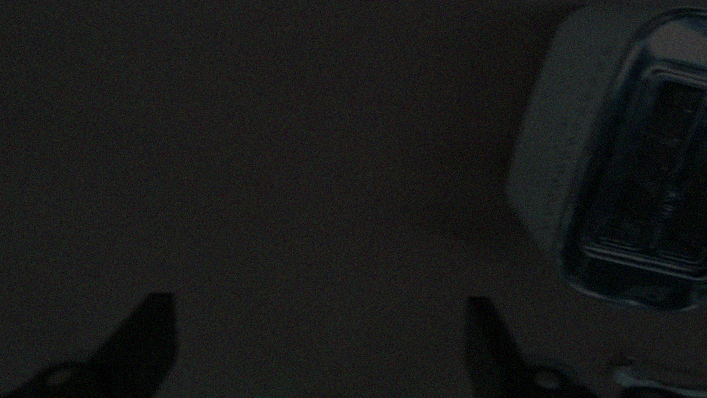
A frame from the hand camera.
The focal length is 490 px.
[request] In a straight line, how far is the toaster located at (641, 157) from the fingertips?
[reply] 351 millimeters
